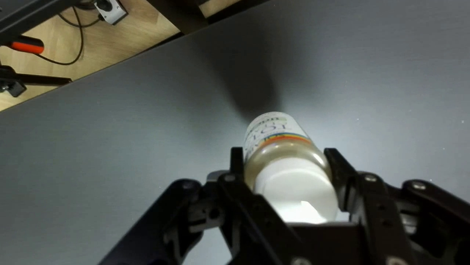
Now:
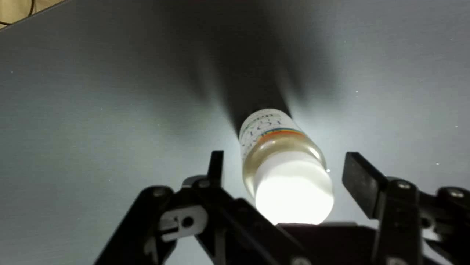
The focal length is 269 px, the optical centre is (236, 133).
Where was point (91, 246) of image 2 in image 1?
hidden
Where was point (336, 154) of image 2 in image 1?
hidden
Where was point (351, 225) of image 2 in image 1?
on the gripper
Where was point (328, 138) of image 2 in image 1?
hidden
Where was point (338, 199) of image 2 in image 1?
hidden
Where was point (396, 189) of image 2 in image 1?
on the gripper
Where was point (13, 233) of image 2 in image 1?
[79, 230]
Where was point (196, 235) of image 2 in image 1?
on the gripper
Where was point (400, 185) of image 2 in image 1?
on the gripper
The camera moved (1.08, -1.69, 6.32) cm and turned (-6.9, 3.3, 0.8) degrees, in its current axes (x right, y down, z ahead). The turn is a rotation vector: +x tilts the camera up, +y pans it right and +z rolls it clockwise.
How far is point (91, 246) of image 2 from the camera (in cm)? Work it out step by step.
Match in image 1: hidden, so can't triangulate
Depth: about 27.1 cm
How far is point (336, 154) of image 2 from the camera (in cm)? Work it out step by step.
Match in image 1: hidden, so can't triangulate
Depth: about 25.0 cm
